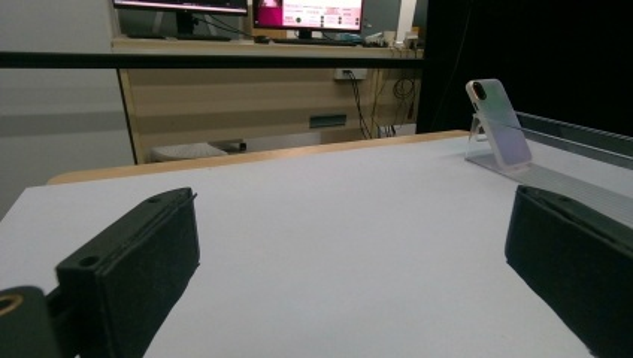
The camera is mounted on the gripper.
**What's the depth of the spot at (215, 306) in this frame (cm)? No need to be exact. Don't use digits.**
Twenty-two centimetres

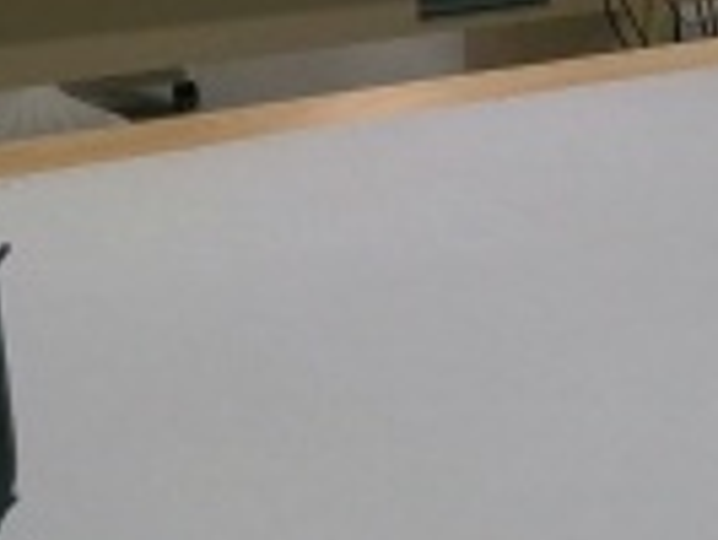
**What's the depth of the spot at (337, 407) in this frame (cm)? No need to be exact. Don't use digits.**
Thirty centimetres

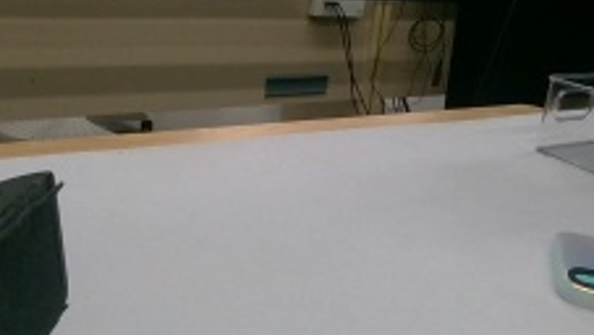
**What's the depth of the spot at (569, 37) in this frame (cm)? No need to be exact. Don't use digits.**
One hundred fifty-three centimetres

